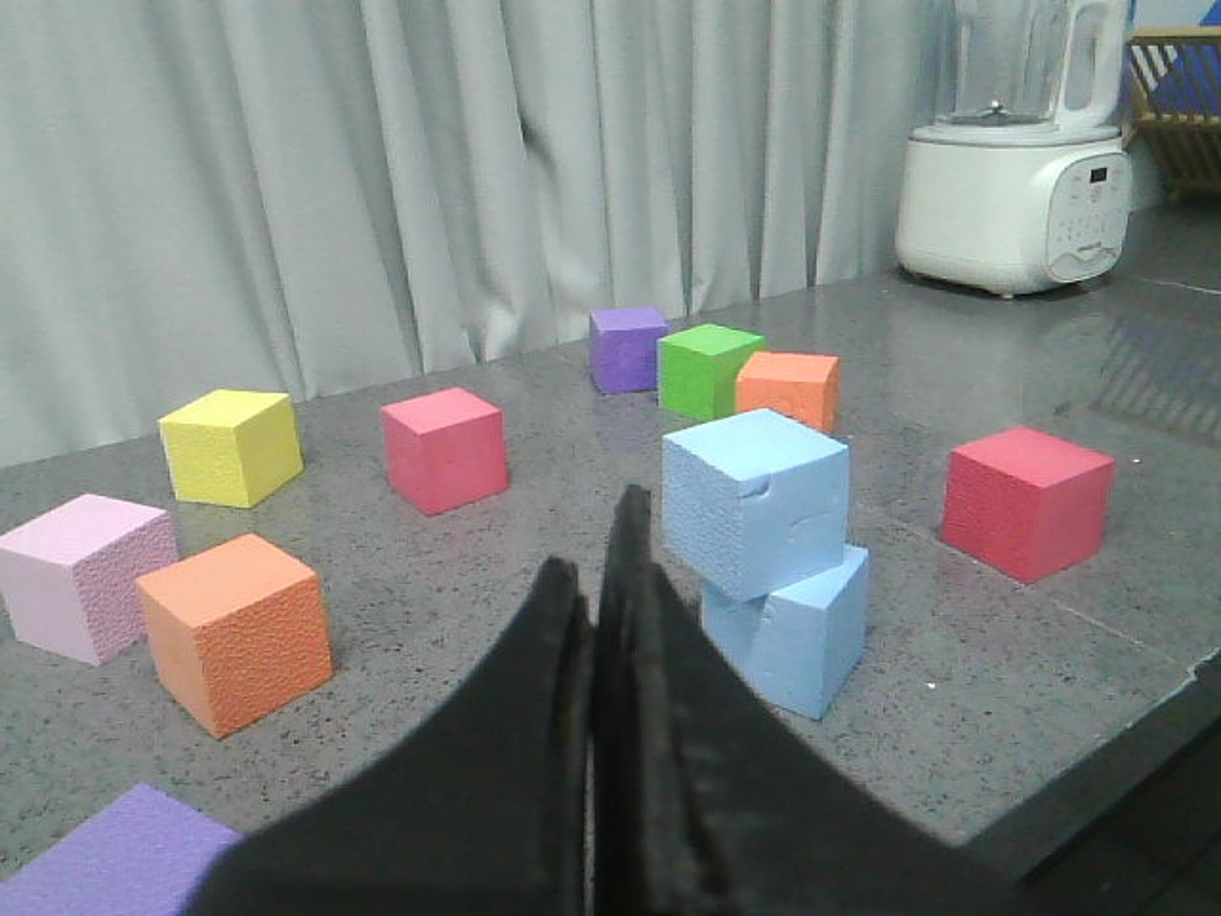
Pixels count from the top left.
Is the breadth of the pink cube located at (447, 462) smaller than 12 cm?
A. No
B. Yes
B
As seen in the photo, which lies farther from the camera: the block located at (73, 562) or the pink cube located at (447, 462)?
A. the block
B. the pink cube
B
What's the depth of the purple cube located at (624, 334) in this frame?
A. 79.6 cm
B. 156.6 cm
A
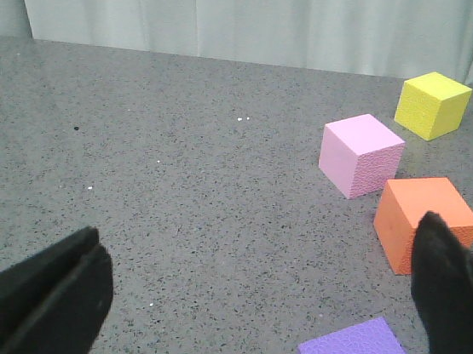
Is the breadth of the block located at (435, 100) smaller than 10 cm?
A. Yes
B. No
A
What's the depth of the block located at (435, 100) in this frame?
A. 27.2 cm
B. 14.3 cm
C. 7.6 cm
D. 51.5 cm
D
